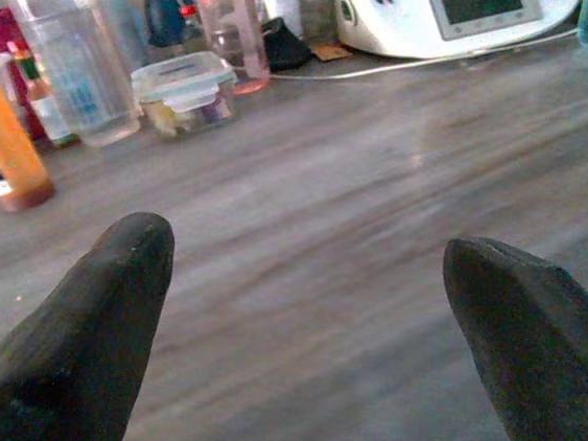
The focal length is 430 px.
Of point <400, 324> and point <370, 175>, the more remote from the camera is point <370, 175>.
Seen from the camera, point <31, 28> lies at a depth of 431 millimetres.
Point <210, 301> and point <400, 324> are 105 millimetres apart.
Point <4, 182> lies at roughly 370 millimetres from the camera.
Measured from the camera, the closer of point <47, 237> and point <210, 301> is point <210, 301>.
